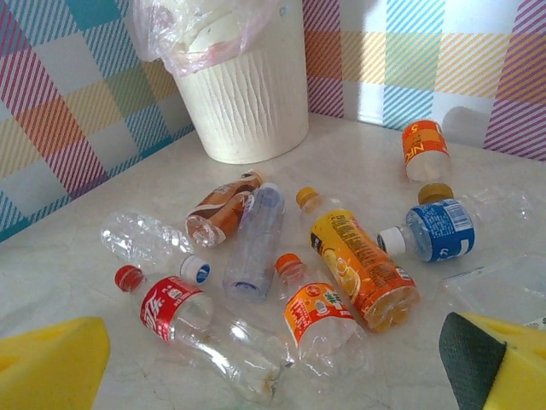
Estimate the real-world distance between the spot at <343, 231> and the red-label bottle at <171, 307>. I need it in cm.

around 19.4 centimetres

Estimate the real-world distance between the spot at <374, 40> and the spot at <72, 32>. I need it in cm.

around 53.8 centimetres

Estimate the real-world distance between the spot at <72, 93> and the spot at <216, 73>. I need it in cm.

around 32.8 centimetres

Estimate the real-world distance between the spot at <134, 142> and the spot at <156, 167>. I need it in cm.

around 13.2 centimetres

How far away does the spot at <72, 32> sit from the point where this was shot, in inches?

around 23.8 inches

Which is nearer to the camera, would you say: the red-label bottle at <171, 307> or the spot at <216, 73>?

the red-label bottle at <171, 307>

